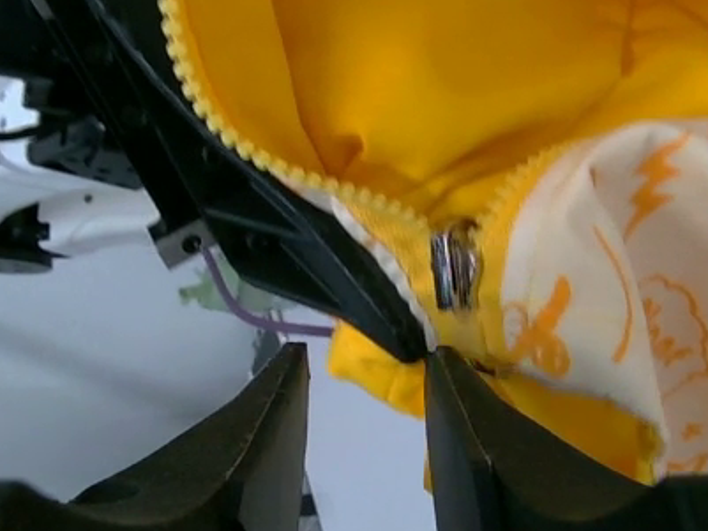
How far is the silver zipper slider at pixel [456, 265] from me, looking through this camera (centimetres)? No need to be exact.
14cm
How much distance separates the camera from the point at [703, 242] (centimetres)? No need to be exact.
14cm
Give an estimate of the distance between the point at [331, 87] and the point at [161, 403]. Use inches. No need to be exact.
45in
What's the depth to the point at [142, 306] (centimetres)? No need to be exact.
104cm
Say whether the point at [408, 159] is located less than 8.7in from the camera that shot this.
Yes
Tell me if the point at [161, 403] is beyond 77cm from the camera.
Yes
